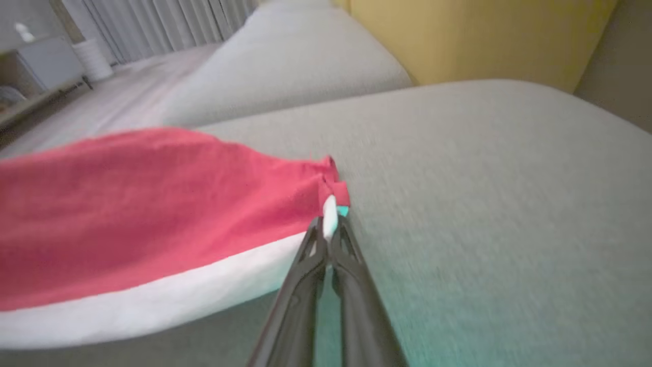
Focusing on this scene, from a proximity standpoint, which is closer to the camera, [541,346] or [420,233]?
[541,346]

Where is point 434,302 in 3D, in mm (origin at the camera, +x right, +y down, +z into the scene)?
(56, 51, 130)

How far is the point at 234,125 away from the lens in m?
0.32

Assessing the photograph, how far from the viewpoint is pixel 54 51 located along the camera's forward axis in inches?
74.40

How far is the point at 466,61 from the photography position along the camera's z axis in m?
0.45

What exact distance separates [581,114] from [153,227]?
0.41 m

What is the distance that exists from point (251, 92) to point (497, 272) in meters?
0.51

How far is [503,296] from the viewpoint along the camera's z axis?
128 millimetres

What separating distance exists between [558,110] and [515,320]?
0.860 feet

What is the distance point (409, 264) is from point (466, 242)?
39 millimetres

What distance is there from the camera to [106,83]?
2.33 metres

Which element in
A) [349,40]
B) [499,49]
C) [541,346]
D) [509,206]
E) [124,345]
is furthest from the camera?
[349,40]

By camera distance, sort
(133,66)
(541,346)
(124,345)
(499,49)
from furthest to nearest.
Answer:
(133,66) > (499,49) > (124,345) > (541,346)

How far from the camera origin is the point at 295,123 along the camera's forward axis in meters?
0.30

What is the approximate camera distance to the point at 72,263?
137 millimetres

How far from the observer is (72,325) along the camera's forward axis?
0.375 feet

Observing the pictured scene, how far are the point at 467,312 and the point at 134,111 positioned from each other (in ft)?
6.81

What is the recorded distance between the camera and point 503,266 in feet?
0.45

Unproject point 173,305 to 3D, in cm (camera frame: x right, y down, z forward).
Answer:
(-7.2, 4.8, 11.6)

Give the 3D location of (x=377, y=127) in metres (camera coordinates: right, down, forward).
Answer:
(0.053, -0.079, 0.261)

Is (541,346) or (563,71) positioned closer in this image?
(541,346)

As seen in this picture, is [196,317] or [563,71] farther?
[563,71]

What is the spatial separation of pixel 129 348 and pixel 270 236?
0.313 ft
